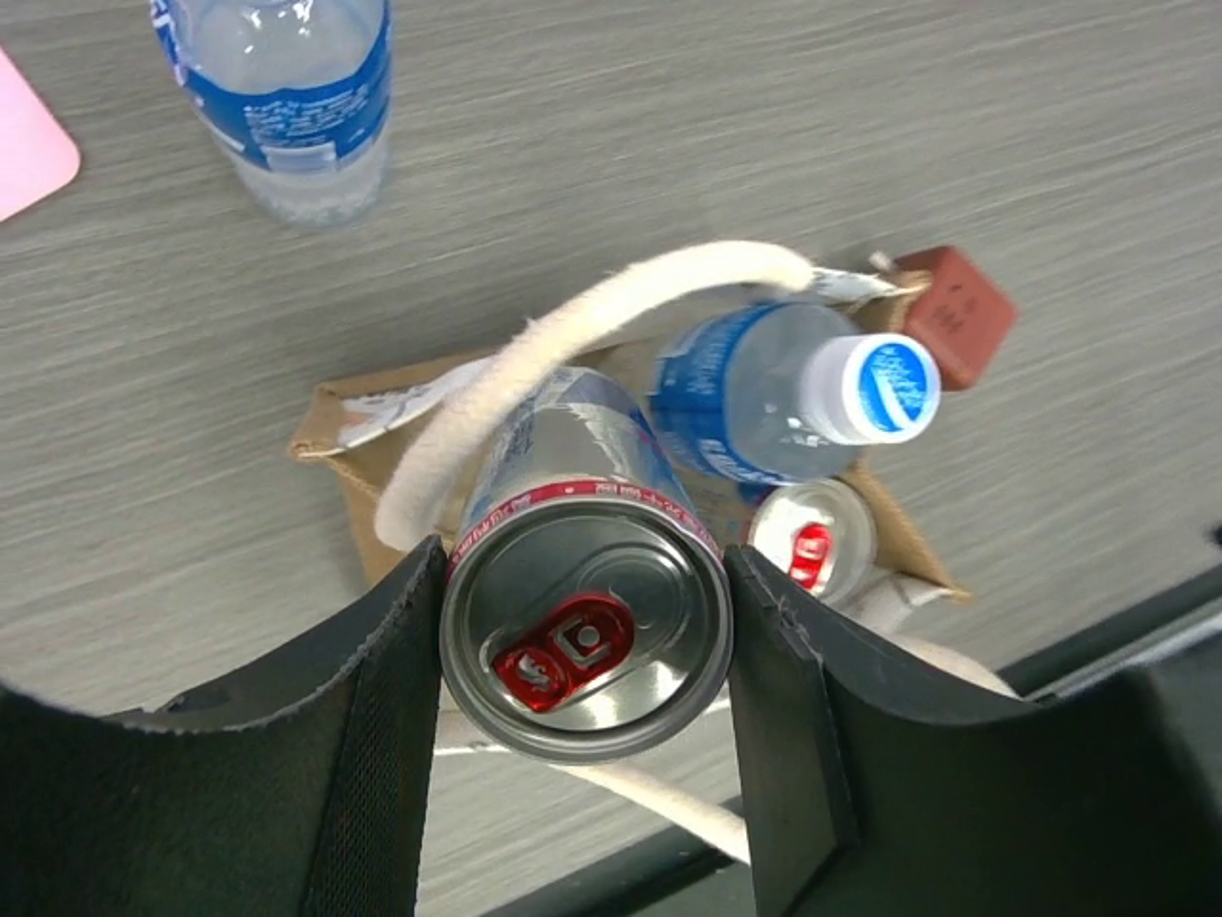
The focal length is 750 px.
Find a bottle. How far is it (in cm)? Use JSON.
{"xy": [770, 392], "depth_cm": 22.8}
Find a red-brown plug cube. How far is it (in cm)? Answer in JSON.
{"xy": [961, 316], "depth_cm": 38.1}
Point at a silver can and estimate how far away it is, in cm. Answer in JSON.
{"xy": [816, 530], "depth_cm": 27.9}
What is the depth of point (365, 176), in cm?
29.1
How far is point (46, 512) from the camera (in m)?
0.321
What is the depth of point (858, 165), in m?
0.421
